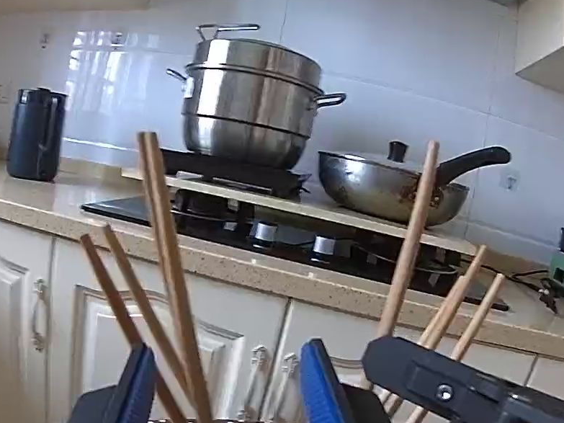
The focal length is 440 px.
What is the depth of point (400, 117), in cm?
105.8
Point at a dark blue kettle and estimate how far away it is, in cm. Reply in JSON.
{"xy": [34, 135], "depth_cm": 99.7}
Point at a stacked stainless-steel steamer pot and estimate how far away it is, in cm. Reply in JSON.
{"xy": [254, 107], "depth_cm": 80.0}
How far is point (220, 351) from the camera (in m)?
0.670
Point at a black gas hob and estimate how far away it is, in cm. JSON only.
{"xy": [294, 243], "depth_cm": 77.3}
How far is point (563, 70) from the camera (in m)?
0.762
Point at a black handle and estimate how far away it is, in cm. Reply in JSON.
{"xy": [482, 159], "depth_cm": 52.3}
